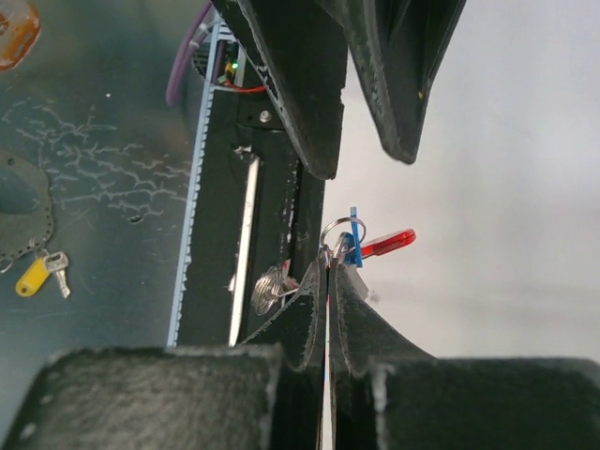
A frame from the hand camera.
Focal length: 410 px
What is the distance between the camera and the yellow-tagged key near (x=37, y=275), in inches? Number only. 19.1
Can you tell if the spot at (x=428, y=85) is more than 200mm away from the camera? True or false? false
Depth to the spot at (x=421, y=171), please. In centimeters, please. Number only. 50.8
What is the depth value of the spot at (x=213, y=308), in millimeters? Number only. 479
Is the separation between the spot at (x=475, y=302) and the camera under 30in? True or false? true
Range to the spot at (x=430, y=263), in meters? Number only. 0.488
